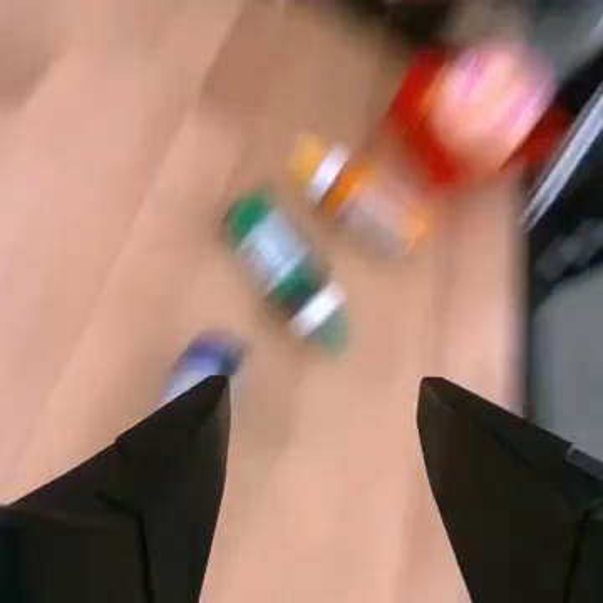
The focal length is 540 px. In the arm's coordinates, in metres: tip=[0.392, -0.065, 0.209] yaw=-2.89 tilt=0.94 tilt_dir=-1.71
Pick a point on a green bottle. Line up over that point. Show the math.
Green bottle: at (307, 295)
Going straight down, the gripper lands at: (105, 518)
Error right in the picture ≈ 0.103 m
Error up in the picture ≈ 0.138 m
Picture right, in the arm's axes = (cos(yaw), sin(yaw)) = (cos(-2.89), sin(-2.89)) = (-0.969, -0.249)
Picture up, in the arm's axes = (-sin(yaw), cos(yaw)) = (0.249, -0.969)
Move = error right · picture right + error up · picture up = 0.103 · (-0.969, -0.249) + 0.138 · (0.249, -0.969) = (-0.065, -0.159) m
New position = tip + move = (0.392, -0.065) + (-0.065, -0.159) = (0.327, -0.224) m
Distance to move = √((-0.065)² + (-0.159)²) = 0.172 m
Already lined up (within 0.02 m)? 0.172 ≥ 0.02, so no
